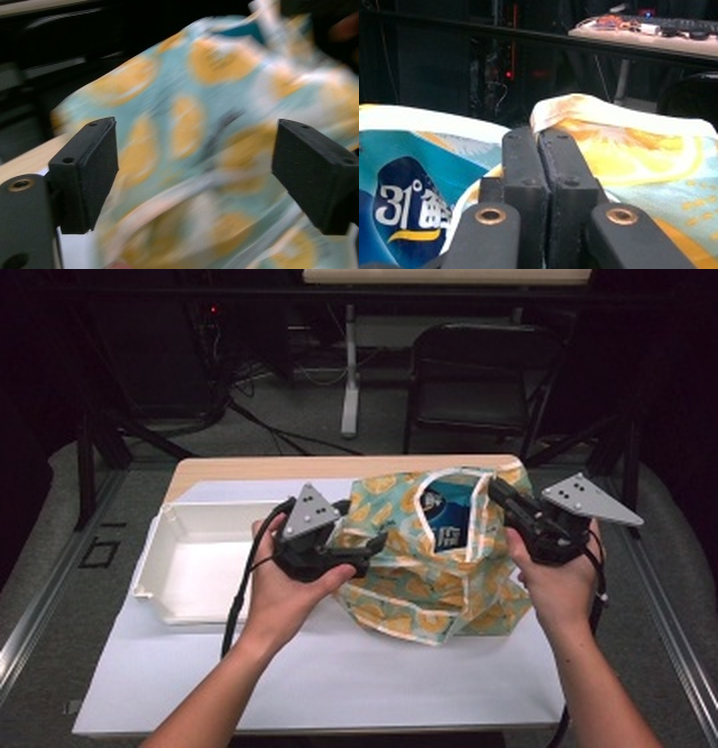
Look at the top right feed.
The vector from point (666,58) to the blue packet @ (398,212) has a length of 3 ft.
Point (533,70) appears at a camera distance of 7 ft.
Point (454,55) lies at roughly 5 ft from the camera.
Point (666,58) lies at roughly 4 ft from the camera.
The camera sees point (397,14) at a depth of 5 ft.
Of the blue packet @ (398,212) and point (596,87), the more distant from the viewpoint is point (596,87).
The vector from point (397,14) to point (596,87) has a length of 4 ft.
